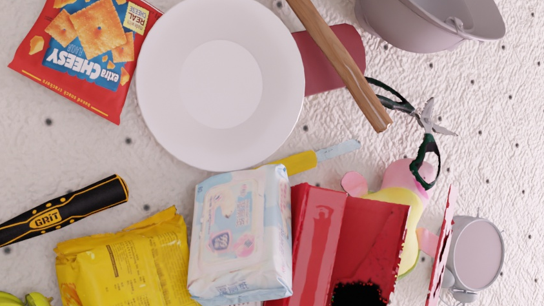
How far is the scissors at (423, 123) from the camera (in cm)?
85.4
